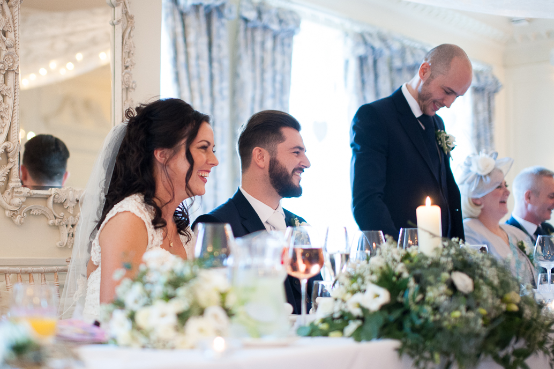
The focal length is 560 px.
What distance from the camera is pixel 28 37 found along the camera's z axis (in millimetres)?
3110

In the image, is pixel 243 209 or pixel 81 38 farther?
pixel 81 38

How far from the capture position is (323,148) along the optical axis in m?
5.68

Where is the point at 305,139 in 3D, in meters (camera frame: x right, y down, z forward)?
(0.28, -0.45, 5.58)

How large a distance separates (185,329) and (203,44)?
3.82 m

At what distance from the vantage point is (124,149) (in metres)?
2.18

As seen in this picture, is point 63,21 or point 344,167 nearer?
point 63,21

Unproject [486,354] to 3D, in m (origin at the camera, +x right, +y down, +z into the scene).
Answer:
(0.41, 0.33, 1.09)

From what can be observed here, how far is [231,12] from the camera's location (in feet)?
14.9

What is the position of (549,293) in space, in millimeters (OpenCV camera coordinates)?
(1074, 427, 2212)

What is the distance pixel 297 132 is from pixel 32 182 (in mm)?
1479

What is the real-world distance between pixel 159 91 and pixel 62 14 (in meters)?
0.72

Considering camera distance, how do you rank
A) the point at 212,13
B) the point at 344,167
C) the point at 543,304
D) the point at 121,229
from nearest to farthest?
the point at 543,304 < the point at 121,229 < the point at 212,13 < the point at 344,167

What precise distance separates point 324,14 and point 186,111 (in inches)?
143

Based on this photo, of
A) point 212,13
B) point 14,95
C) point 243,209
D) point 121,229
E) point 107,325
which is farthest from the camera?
point 212,13

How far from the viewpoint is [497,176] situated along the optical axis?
3.88m

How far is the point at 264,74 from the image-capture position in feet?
16.0

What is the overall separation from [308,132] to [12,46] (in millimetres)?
3133

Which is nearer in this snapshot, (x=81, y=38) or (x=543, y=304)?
(x=543, y=304)

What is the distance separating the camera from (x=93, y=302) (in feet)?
6.61

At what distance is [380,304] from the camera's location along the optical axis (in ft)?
3.59

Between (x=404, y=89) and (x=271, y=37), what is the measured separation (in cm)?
221

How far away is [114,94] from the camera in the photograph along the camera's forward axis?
11.2 ft
